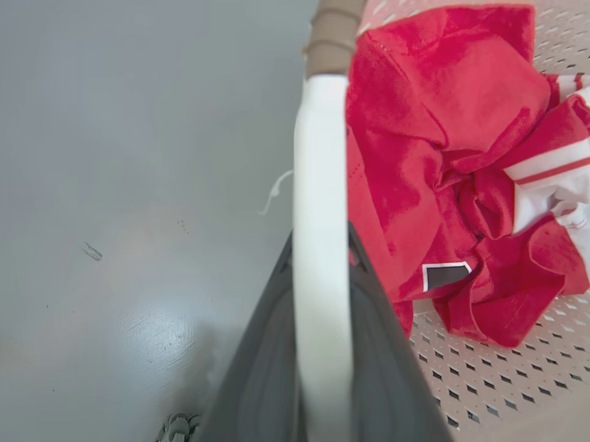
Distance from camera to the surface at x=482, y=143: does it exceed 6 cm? yes
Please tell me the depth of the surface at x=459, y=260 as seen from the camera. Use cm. 17.5 cm, roughly.
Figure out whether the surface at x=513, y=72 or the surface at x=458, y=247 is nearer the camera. Looks like the surface at x=513, y=72.
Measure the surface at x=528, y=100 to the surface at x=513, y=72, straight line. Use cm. Roughly 1.6 cm in a straight line.
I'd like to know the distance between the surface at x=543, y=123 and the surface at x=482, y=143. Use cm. Roughly 4.1 cm.
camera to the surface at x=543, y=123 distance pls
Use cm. 13.4 cm from the camera.
